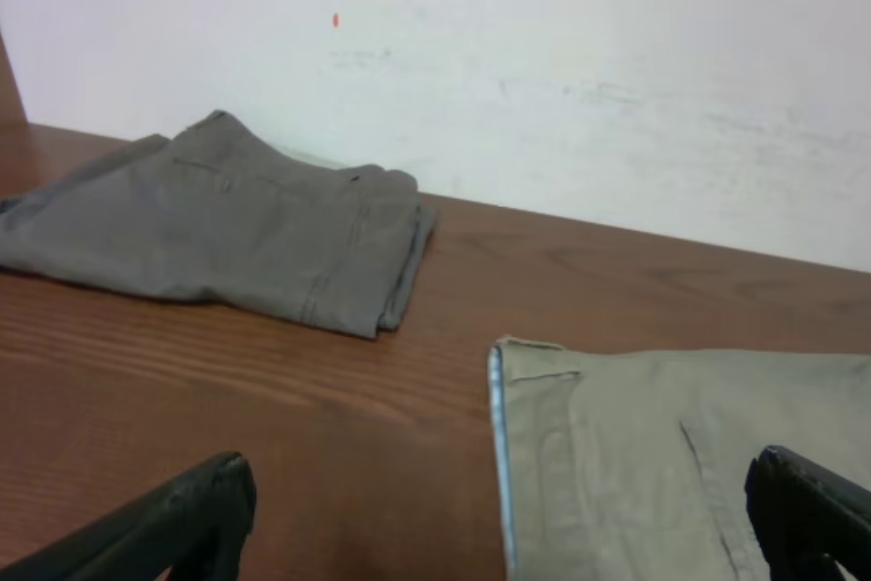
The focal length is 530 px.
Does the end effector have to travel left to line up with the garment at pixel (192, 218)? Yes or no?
Yes
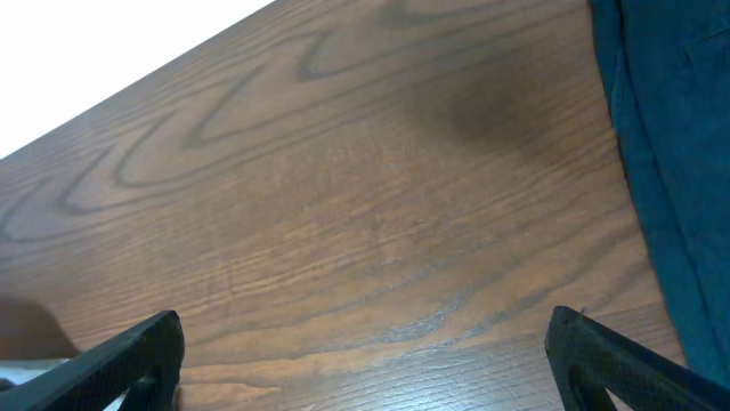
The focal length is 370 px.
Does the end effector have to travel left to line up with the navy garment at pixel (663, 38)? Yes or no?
No
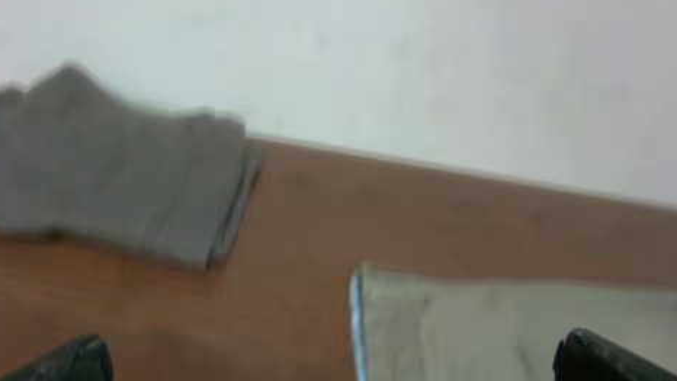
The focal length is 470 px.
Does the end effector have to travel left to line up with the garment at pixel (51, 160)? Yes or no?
Yes
